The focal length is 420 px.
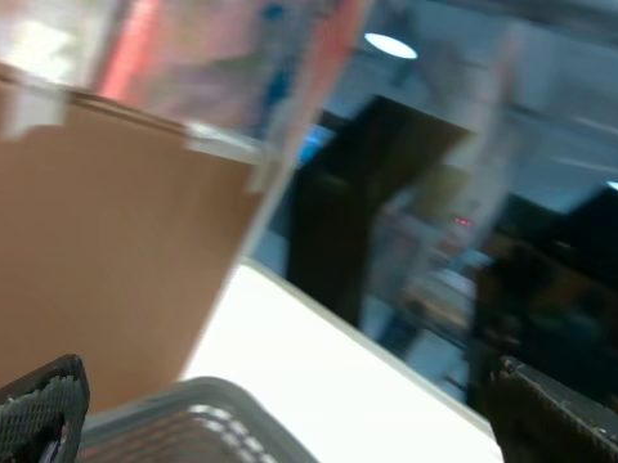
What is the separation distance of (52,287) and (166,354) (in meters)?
0.364

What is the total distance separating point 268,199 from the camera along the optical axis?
885 mm

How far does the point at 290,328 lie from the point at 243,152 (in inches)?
14.62

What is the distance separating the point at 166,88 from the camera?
55.6cm

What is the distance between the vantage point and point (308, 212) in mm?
890

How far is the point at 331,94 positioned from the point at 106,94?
510 mm

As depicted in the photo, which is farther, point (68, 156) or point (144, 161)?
point (144, 161)

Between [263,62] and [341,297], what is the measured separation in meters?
0.467

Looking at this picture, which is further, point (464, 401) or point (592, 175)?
point (592, 175)

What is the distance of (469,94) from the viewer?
9.386 ft

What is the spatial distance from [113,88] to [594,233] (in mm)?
734

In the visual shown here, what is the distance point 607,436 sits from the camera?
0.211 ft

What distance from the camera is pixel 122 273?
0.641 meters

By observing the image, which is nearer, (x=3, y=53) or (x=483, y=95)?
(x=3, y=53)

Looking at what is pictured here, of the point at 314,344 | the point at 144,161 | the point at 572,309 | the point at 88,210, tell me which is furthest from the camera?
the point at 314,344

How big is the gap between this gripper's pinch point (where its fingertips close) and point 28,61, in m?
0.462

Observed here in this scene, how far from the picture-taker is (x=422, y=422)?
74.6 cm

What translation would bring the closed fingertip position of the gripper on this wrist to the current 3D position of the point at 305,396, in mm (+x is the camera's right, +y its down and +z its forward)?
(-1, 299, 746)

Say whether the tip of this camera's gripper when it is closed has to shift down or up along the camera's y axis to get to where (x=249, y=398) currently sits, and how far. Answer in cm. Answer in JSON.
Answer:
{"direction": "down", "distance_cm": 22.2}

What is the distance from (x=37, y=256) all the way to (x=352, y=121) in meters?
0.611

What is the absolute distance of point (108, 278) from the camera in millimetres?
621

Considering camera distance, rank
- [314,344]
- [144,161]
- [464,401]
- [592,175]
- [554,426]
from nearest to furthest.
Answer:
[554,426], [144,161], [464,401], [314,344], [592,175]

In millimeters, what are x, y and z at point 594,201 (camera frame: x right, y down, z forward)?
(450, -48, 683)

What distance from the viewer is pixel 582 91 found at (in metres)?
2.619

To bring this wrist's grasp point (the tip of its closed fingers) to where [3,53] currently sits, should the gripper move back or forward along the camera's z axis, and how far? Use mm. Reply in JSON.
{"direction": "forward", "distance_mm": 287}

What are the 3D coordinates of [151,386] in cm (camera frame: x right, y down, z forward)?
(-33.5, 32.9, 86.5)

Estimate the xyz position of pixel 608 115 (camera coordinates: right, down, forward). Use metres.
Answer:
(1.774, -0.692, 2.568)
